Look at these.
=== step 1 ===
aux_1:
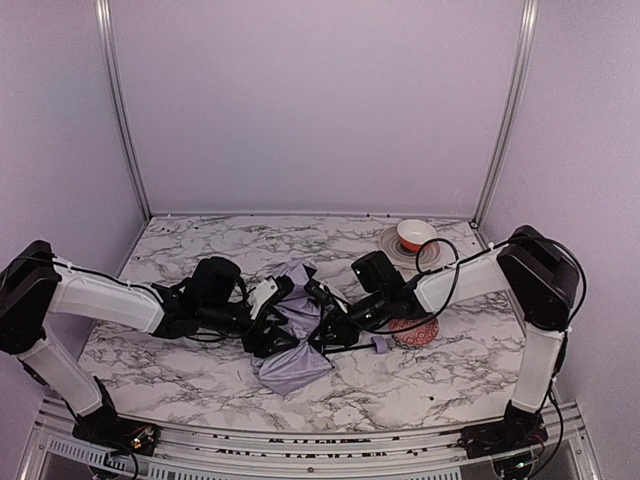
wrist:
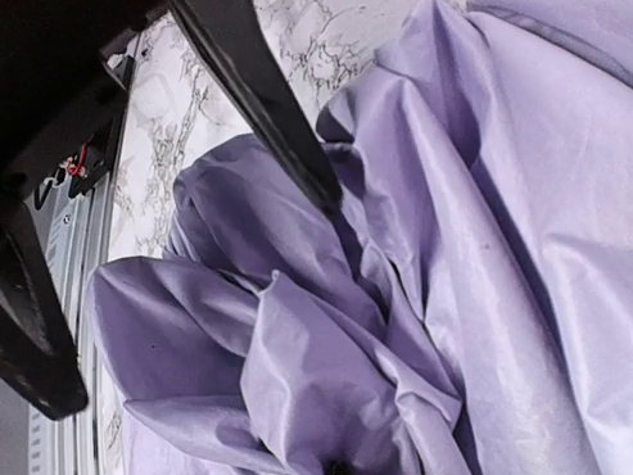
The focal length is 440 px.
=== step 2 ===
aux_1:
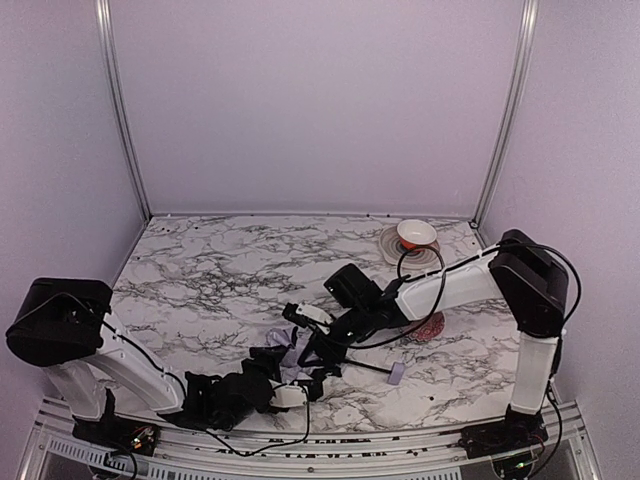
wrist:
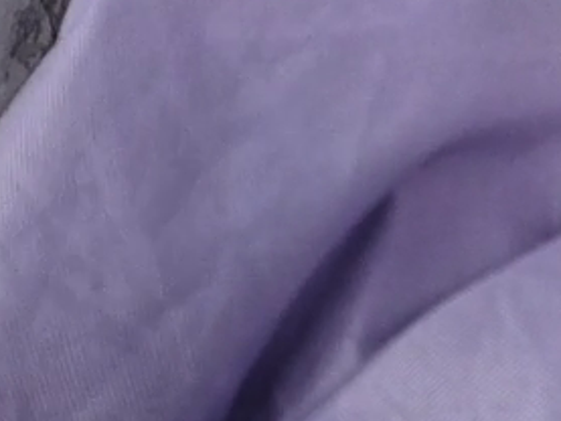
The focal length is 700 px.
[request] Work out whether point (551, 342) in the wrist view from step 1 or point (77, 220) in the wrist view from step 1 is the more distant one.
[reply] point (77, 220) in the wrist view from step 1
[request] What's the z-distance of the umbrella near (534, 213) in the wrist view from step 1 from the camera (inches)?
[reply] 2.8
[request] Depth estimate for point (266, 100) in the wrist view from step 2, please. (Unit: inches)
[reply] 2.5
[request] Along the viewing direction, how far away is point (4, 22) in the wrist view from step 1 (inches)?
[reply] 2.9
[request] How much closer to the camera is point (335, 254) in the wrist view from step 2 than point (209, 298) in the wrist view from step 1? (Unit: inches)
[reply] 1.5
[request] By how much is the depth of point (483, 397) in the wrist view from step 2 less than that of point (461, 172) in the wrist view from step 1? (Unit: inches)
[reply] 0.9
